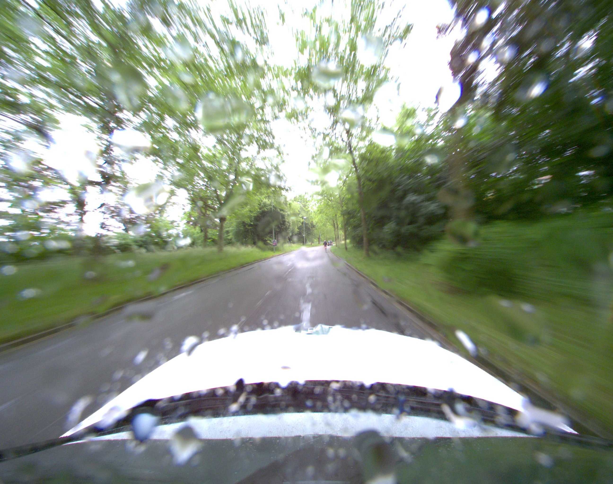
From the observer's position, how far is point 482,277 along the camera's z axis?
4.95m

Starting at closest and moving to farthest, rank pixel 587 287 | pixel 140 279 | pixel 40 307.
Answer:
1. pixel 587 287
2. pixel 40 307
3. pixel 140 279

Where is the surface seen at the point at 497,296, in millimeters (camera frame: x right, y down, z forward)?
(3867, 1148, 4755)

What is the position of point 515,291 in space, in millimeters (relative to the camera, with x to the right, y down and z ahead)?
(4498, 1107, 5044)

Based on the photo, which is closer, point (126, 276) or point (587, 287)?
point (587, 287)

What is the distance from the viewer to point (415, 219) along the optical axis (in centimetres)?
1324

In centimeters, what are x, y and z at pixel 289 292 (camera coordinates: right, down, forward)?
(-66, 158, 706)

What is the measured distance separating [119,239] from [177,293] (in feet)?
86.5

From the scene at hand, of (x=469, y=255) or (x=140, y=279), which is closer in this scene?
(x=469, y=255)

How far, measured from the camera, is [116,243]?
85.8ft

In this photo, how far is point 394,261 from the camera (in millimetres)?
12346

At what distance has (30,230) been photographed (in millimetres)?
19948

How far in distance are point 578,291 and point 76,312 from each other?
33.0ft

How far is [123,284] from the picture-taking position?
8200mm

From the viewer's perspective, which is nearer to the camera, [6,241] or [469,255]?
[469,255]

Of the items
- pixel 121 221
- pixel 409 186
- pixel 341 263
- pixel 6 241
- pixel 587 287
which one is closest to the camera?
pixel 587 287

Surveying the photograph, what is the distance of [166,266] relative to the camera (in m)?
12.7

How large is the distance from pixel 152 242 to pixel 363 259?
30136 millimetres

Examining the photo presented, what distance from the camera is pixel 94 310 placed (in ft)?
17.4

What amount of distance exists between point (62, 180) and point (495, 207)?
3019cm

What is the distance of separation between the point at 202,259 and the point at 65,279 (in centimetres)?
916

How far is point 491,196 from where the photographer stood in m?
14.6

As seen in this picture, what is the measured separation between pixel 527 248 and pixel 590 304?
9.94ft
